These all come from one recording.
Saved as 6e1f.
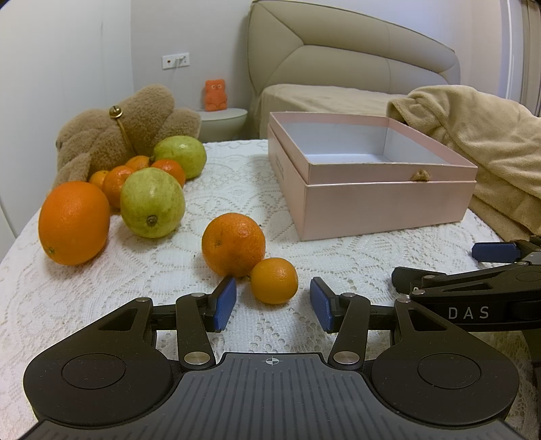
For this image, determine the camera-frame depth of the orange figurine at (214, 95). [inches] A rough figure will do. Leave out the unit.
54
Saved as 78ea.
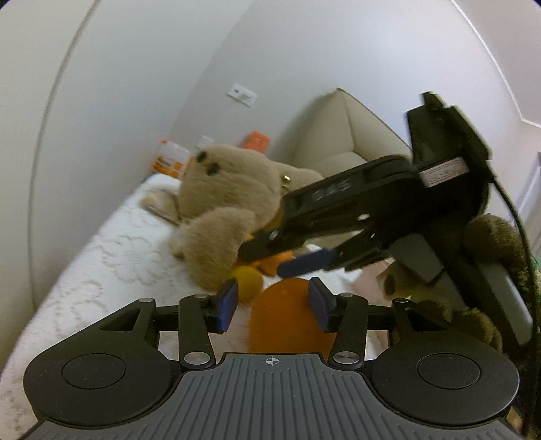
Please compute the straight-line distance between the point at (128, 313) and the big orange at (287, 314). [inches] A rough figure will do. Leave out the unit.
3
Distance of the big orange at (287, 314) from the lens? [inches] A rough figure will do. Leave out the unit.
5
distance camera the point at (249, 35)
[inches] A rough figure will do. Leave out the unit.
48
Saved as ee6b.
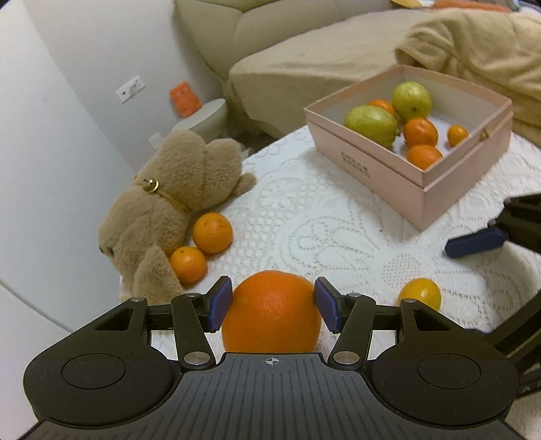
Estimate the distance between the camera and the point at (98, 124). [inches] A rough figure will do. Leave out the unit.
46
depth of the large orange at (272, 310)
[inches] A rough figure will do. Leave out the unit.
5
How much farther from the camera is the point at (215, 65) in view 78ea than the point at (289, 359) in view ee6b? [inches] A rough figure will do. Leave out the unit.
49
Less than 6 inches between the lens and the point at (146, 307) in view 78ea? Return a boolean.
true
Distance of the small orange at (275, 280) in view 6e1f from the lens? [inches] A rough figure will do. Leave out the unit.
6
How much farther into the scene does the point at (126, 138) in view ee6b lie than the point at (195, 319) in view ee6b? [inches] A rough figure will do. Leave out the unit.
48
